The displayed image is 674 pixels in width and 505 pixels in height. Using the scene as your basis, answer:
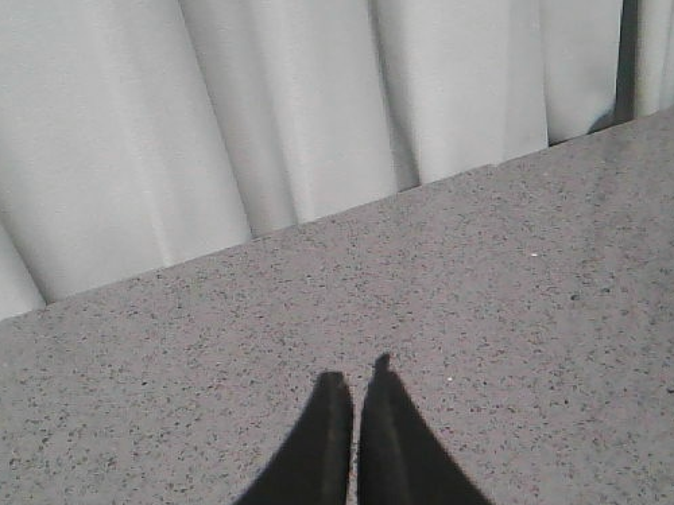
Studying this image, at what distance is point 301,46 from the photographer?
45.5cm

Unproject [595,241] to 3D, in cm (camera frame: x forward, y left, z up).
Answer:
(48.4, -19.0, 0.8)

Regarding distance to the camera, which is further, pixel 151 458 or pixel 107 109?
pixel 107 109

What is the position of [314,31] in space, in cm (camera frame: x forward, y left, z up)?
(45.6, 1.5, 15.3)

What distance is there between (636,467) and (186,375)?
0.864 feet

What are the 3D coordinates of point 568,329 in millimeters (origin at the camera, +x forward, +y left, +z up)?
(419, -146, -48)

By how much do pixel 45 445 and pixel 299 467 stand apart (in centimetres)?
36.4

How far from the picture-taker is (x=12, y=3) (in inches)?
16.12

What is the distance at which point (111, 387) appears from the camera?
0.426 m

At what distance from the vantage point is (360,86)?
50.5 cm

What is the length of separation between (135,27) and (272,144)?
0.477 ft

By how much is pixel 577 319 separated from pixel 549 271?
5.0cm

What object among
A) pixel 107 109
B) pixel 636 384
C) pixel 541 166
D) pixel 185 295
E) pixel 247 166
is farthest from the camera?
pixel 541 166

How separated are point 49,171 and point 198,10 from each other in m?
0.154

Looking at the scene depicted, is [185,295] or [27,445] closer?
[27,445]

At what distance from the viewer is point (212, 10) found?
1.471 ft

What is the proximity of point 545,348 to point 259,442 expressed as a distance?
7.11 inches

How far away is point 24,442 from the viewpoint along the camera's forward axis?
0.399 m

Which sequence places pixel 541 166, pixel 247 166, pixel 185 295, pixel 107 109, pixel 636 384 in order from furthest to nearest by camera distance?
pixel 541 166, pixel 247 166, pixel 185 295, pixel 107 109, pixel 636 384

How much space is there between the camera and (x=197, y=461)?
374mm

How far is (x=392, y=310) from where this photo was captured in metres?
0.451

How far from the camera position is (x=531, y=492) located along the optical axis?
33.6 cm

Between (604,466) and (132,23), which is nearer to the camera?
(604,466)
